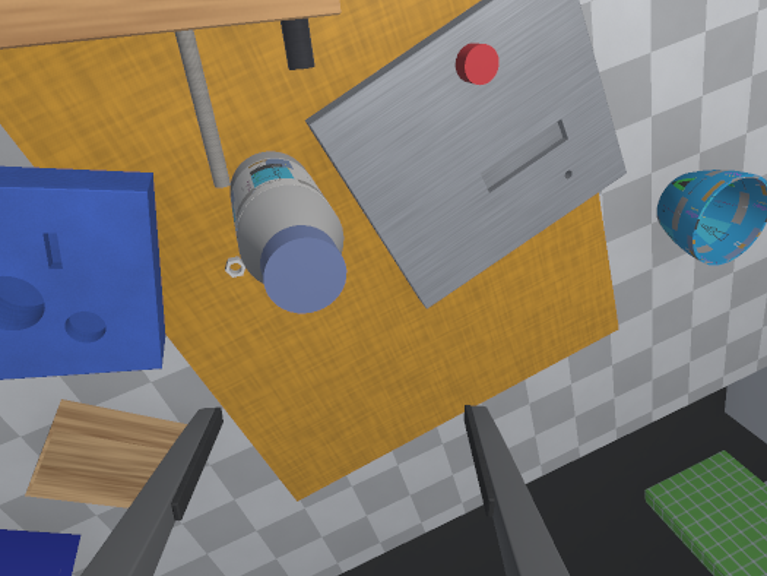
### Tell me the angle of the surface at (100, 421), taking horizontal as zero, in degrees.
90 deg

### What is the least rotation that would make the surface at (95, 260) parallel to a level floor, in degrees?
0 deg

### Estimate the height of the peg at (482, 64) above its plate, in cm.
1.1 centimeters

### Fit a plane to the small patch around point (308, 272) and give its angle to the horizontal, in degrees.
0 deg

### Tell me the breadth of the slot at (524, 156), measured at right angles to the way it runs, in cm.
1.4 centimeters

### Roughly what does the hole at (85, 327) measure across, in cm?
1.7 centimeters

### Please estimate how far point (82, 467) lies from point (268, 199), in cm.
22.9 centimeters

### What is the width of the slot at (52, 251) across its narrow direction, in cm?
0.5 centimeters

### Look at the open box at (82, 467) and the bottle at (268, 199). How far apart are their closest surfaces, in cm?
13.6 centimeters

